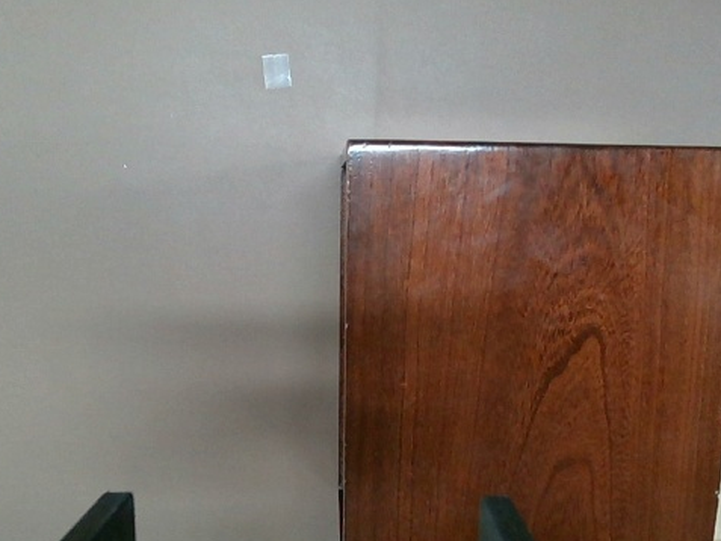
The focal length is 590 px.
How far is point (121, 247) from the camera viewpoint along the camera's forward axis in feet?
1.811

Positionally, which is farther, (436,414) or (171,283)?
(171,283)

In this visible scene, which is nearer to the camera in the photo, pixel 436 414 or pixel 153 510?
pixel 436 414

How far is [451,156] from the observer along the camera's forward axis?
35.4cm

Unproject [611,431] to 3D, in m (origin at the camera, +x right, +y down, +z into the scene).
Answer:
(0.165, 0.106, 0.386)

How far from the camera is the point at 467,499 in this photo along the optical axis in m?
0.387

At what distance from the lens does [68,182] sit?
54.0cm

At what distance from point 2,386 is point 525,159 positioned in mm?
530

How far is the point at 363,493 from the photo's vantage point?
38.2 cm

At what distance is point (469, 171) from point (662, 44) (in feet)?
1.096

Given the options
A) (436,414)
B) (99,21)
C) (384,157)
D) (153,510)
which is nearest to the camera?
(384,157)

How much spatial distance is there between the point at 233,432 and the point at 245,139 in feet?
0.950

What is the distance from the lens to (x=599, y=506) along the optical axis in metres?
0.394

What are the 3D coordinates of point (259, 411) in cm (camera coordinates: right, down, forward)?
(-10.2, 14.2, 58.3)

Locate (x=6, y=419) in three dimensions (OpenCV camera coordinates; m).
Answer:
(-0.354, 0.149, 0.568)

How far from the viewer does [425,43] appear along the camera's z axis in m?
0.544

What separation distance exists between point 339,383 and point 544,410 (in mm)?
248

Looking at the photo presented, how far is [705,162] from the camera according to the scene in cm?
36.4

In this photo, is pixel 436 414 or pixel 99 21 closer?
pixel 436 414

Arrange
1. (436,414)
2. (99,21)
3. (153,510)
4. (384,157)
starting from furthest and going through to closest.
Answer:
1. (153,510)
2. (99,21)
3. (436,414)
4. (384,157)

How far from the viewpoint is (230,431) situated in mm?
584

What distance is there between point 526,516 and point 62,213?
1.559ft

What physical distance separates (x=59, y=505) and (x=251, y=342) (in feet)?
0.871
